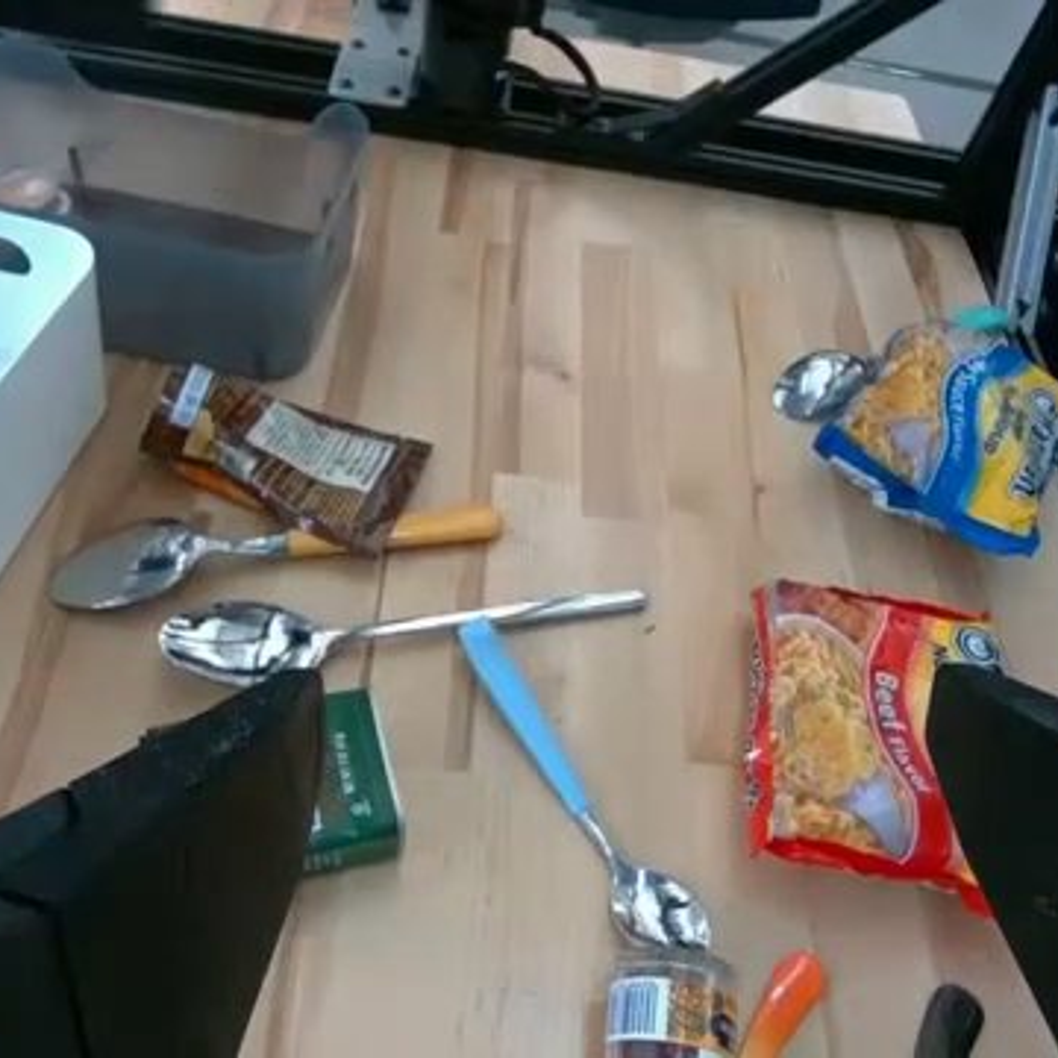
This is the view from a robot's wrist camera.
[request] Does the blue-and-yellow noodle soup packet come in wider than 210 mm?
[reply] no
[request] Determine if the blue-and-yellow noodle soup packet sits right or left of the grey plastic bin located at column 221, row 251 in the picture.
[reply] right
[request] On screen, relative to the blue-and-yellow noodle soup packet, is the grey plastic bin located at column 221, row 251 up or down?
[reply] up
